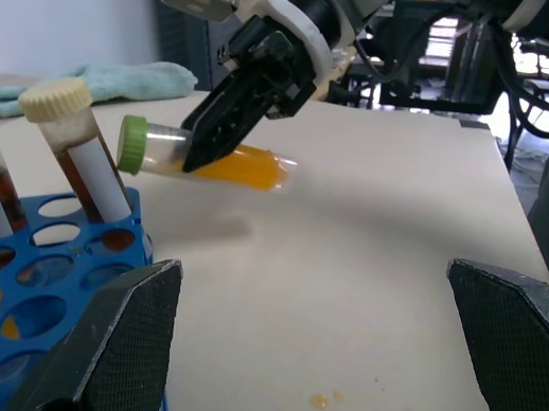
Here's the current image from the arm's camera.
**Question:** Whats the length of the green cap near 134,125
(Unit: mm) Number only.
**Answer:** 33

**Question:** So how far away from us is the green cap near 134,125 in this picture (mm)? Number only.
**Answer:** 243

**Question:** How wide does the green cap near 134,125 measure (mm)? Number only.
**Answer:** 15

